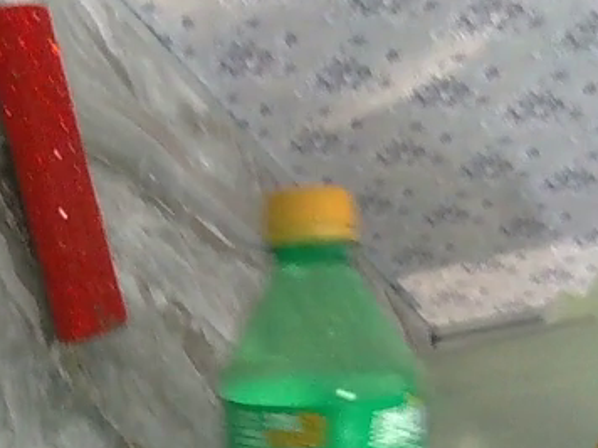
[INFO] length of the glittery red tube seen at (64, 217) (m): 0.18
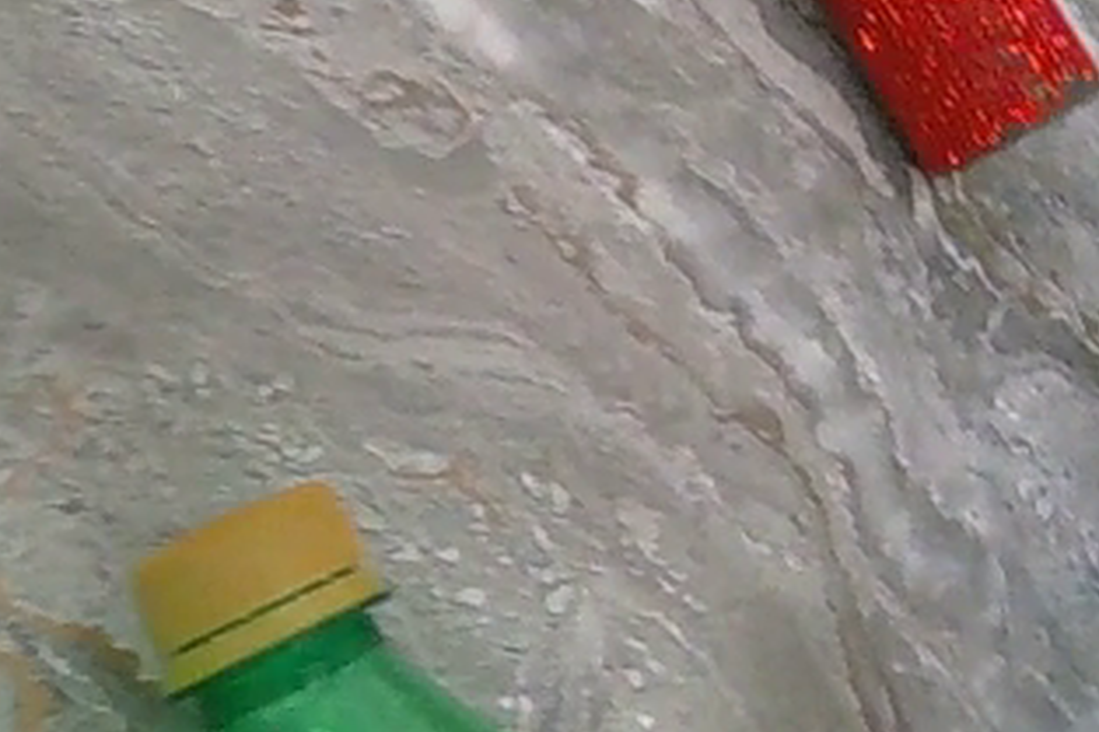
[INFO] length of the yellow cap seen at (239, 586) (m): 0.03
